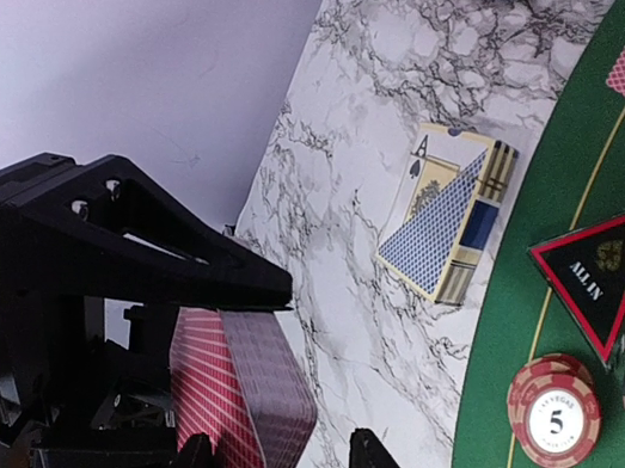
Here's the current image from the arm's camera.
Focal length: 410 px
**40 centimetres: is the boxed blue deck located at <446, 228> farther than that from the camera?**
Nope

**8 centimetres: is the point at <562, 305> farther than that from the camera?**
Yep

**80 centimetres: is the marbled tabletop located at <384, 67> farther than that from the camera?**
Nope

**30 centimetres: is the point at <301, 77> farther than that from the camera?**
Yep

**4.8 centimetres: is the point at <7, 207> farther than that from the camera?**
Yep

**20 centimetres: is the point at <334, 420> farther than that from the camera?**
Yep

